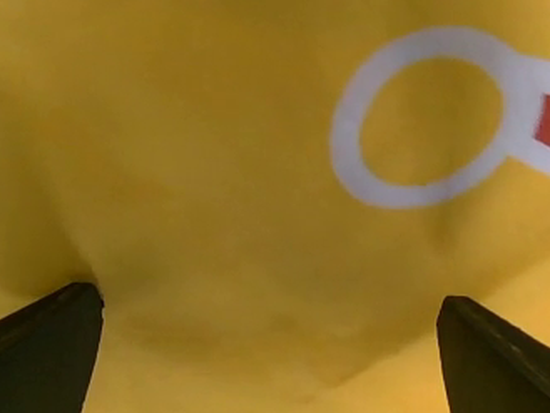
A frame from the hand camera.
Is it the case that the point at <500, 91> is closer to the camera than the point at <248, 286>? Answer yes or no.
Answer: yes
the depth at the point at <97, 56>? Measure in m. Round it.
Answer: Around 0.12 metres.
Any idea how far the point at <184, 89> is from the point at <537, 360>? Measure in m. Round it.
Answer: Close to 0.08 metres.
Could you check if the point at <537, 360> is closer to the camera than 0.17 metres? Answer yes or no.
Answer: yes
